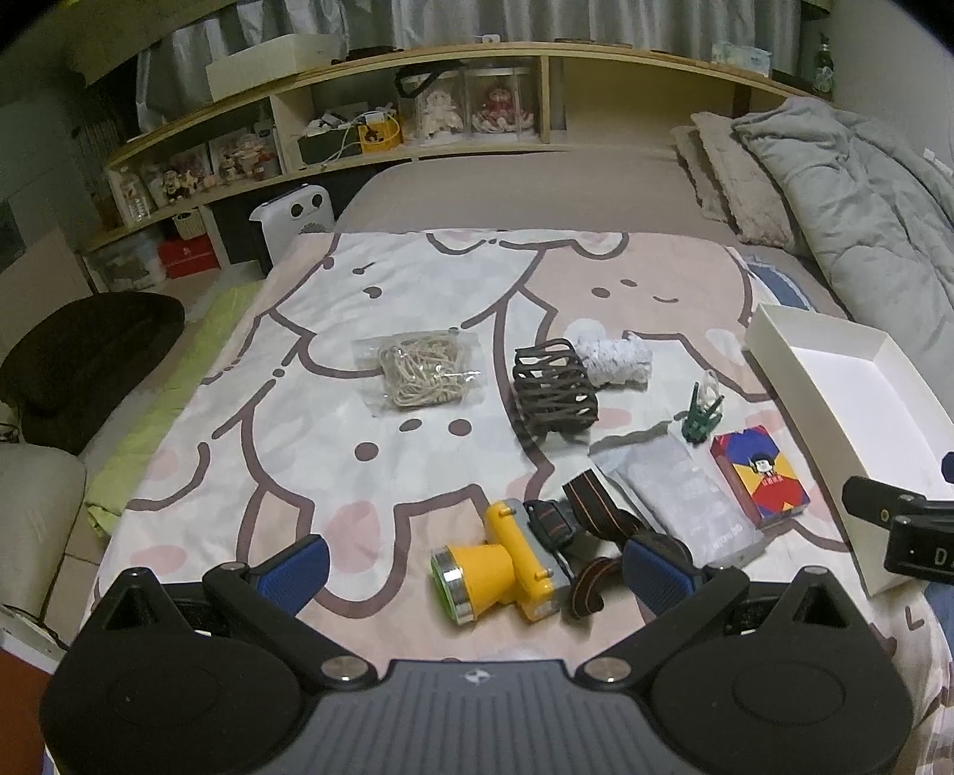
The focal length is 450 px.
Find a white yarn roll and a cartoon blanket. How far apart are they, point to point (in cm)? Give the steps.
White yarn roll: pixel (614, 362), depth ≈ 38.1 cm
Cartoon blanket: pixel (276, 450), depth ≈ 35.1 cm
Difference in the image plane ≈ 30.3 cm
Depth difference = 38.1 - 35.1 = 3.0 cm
Straight-line distance = √(difference in the image plane² + depth difference²) = √(30.3² + 3.0²) = 30.4 cm
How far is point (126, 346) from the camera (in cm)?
85.7
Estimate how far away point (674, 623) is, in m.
0.07
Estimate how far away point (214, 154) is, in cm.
111.0
